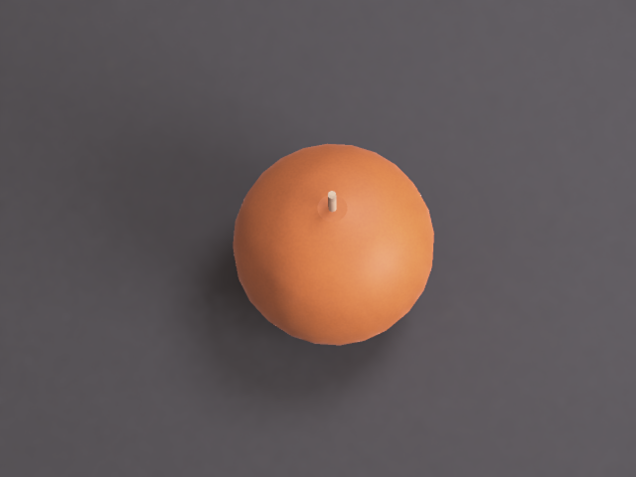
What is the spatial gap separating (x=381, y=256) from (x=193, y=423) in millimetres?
87

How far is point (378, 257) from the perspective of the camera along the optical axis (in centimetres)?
69.5

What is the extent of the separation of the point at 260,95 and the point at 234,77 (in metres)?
0.012

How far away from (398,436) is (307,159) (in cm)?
9.4

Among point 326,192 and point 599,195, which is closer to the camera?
point 326,192

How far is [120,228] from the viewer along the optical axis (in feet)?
2.485

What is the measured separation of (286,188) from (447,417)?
0.304 ft

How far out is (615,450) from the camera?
725 mm

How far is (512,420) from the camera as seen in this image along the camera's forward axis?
72.9cm

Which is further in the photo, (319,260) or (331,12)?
(331,12)

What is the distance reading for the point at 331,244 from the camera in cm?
69.2

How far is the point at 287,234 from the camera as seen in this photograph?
69.6 centimetres

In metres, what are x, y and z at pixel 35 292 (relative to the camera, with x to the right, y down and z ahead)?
(-0.092, 0.018, 0.749)

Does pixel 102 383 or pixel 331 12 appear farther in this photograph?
pixel 331 12

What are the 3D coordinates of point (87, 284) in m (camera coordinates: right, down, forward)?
(-0.075, 0.015, 0.750)

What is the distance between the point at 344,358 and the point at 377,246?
0.188ft

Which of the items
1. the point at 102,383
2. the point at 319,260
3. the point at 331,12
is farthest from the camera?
the point at 331,12

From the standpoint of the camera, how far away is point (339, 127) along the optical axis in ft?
2.525

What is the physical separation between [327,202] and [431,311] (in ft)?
0.223

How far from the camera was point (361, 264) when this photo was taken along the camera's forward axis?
69.3 cm

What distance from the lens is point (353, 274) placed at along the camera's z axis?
2.274 feet

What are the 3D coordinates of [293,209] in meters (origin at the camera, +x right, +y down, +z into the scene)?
(-0.007, -0.009, 0.697)

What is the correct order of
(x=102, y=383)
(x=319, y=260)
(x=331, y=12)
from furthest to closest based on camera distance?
1. (x=331, y=12)
2. (x=102, y=383)
3. (x=319, y=260)
